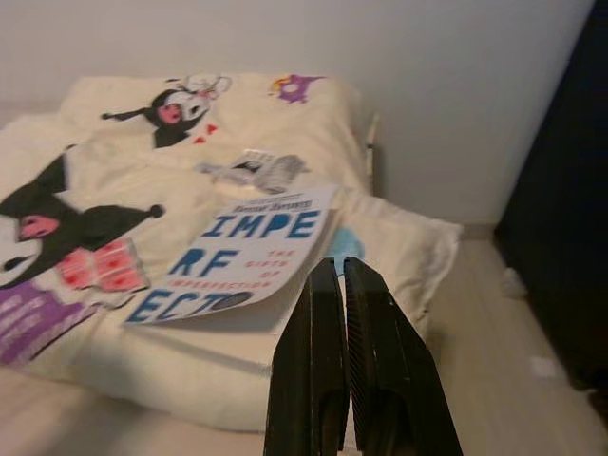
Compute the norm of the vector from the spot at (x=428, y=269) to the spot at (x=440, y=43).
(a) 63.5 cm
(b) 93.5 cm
a

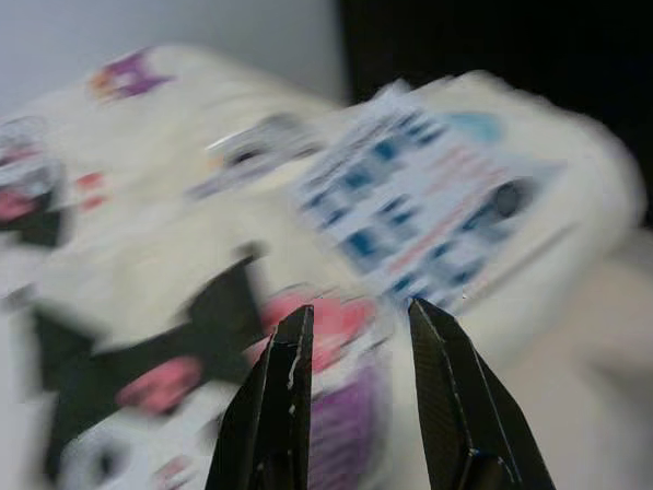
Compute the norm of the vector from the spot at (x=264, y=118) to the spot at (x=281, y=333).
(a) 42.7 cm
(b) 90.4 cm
a

